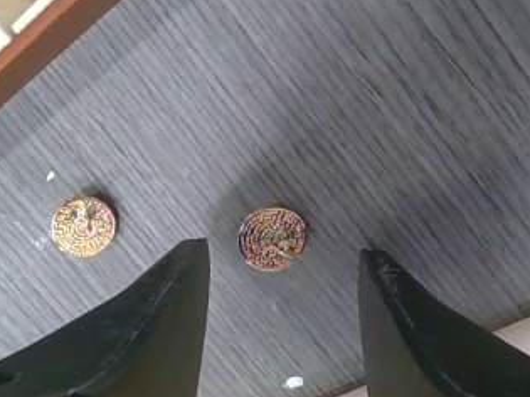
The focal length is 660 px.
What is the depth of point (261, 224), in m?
0.152
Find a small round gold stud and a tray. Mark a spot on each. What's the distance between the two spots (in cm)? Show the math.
Small round gold stud: pixel (273, 238), depth ≈ 15.2 cm
Tray: pixel (21, 58), depth ≈ 13.0 cm
Gap in the image plane ≈ 6.2 cm
Depth gap = 15.2 - 13.0 = 2.2 cm
Straight-line distance = sqrt(gap in the image plane^2 + depth gap^2) = sqrt(6.2^2 + 2.2^2) = 6.6 cm
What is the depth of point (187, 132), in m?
0.150
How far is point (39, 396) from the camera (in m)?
0.065
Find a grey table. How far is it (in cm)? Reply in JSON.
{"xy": [508, 32], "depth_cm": 12.7}
